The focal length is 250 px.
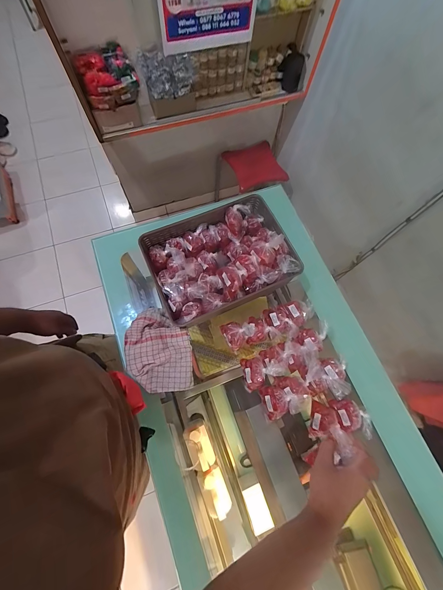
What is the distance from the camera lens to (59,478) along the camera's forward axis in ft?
0.770

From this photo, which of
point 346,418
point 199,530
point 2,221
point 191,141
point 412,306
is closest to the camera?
point 346,418

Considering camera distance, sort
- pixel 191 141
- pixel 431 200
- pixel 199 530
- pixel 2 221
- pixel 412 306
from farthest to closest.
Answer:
pixel 2 221 > pixel 191 141 > pixel 412 306 > pixel 431 200 > pixel 199 530

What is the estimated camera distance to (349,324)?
1.003 meters

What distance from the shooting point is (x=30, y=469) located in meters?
0.221

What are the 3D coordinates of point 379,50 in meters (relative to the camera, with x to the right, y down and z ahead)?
(0.575, -0.891, 0.899)

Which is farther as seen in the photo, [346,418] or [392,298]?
[392,298]

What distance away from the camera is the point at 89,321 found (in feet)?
4.772

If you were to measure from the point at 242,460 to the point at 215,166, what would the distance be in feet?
4.871

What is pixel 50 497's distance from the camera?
217mm

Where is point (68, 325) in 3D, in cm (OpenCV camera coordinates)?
(-40.7, 8.2, 65.6)

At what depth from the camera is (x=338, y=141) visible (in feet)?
3.952

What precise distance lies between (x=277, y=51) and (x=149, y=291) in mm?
1144

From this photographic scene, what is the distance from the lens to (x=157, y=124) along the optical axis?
40.74 inches

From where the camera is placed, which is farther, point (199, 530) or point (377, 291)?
point (377, 291)

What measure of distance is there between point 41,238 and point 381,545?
2208 millimetres

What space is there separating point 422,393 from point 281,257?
900 mm

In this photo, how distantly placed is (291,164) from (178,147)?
690mm

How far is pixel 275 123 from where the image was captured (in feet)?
4.624

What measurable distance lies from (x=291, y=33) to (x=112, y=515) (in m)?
1.543

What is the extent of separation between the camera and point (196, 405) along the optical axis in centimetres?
107.9

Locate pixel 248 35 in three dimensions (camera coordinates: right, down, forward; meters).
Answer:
(0.098, -0.922, 0.878)

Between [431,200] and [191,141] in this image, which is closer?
[431,200]
